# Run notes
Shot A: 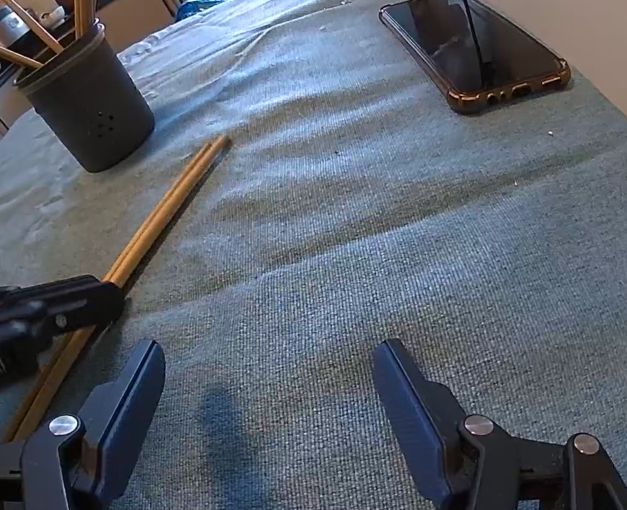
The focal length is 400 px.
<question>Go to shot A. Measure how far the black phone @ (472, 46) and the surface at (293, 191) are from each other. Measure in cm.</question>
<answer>14.7 cm</answer>
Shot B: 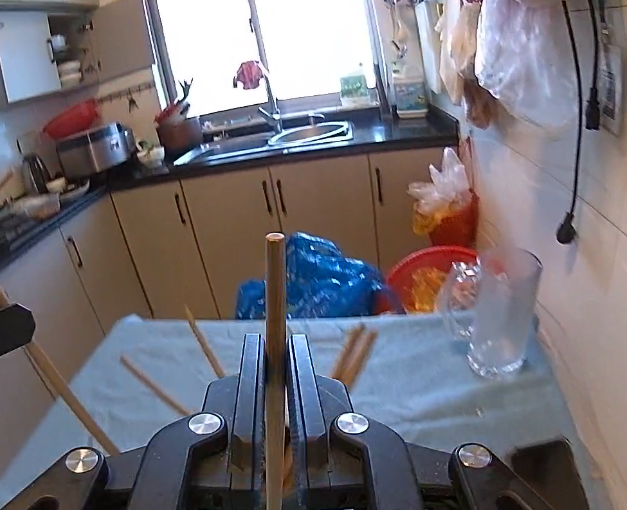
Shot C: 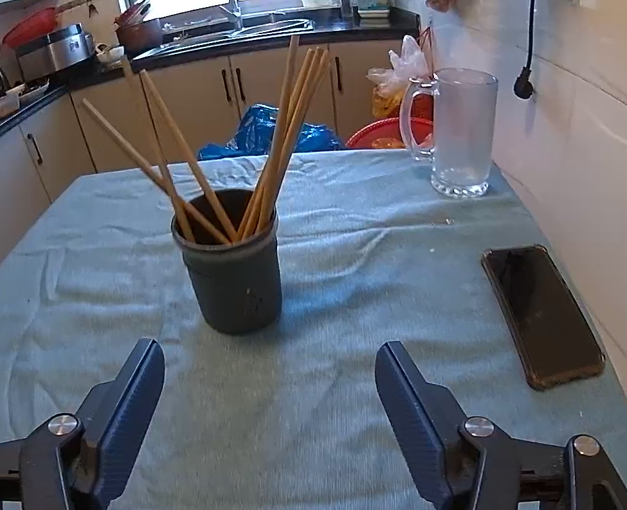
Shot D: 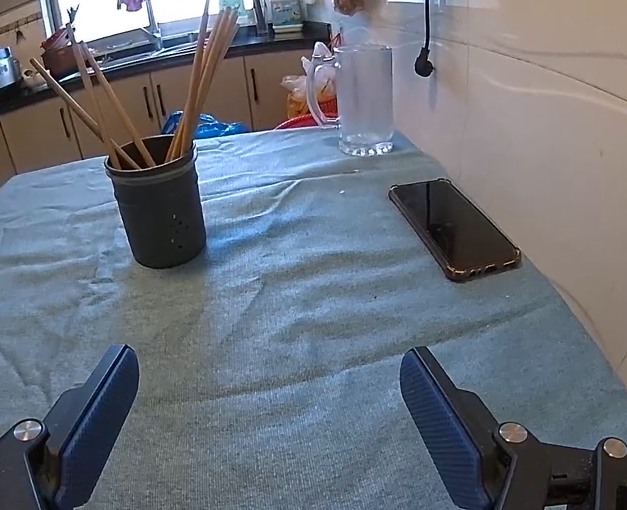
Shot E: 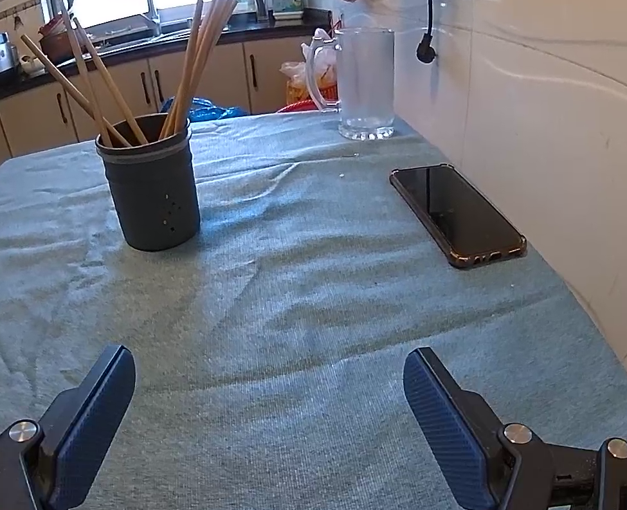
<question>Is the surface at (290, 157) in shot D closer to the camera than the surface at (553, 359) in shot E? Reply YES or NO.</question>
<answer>NO</answer>
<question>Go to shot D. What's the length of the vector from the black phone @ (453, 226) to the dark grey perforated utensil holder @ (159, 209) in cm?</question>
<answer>26.7 cm</answer>
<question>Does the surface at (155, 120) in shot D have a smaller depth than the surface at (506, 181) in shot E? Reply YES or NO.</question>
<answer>NO</answer>
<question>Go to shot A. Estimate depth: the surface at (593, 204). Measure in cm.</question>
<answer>13.1 cm</answer>
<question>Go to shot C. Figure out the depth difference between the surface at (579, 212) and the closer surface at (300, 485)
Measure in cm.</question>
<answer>26.9 cm</answer>
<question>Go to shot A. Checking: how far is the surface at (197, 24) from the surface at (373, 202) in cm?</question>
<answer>43.1 cm</answer>
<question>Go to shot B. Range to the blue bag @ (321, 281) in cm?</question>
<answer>82.9 cm</answer>
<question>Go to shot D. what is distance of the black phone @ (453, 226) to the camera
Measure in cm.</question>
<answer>36.3 cm</answer>
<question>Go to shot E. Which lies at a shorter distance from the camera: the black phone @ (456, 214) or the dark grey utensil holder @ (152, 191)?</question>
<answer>the dark grey utensil holder</answer>
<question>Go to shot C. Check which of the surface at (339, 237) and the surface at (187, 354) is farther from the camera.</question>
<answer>the surface at (339, 237)</answer>
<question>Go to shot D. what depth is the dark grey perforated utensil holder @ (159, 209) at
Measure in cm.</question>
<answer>30.5 cm</answer>
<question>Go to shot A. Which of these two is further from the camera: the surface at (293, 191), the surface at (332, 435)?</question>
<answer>the surface at (293, 191)</answer>
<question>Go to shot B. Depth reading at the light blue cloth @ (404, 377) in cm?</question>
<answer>48.4 cm</answer>
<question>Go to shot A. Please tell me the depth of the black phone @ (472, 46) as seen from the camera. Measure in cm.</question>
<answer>20.5 cm</answer>
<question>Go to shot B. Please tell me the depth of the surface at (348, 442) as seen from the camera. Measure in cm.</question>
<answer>7.5 cm</answer>
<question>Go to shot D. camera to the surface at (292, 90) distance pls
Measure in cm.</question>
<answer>123.4 cm</answer>
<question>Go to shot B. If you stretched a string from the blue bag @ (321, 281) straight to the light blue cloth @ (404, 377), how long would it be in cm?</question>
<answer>37.5 cm</answer>
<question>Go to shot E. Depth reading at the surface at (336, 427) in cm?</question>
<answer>19.6 cm</answer>
